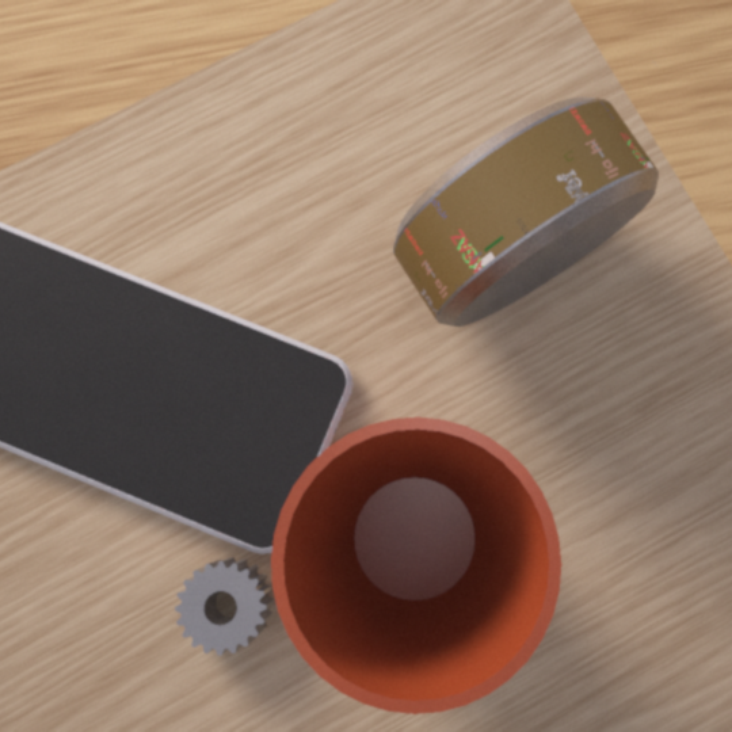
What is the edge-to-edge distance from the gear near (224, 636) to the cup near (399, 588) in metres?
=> Approx. 0.027 metres.
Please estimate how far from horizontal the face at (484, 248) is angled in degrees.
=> Approx. 37°.
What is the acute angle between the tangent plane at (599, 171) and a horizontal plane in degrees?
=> Approx. 21°.
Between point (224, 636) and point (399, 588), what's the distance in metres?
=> Approx. 0.062 metres.
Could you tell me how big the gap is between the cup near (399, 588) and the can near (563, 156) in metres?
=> Approx. 0.043 metres.
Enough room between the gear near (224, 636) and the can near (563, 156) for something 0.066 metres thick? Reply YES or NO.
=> YES.
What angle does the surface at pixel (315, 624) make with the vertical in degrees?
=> Approx. 6°.
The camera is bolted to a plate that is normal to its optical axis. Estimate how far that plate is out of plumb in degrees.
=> Approx. 81°.
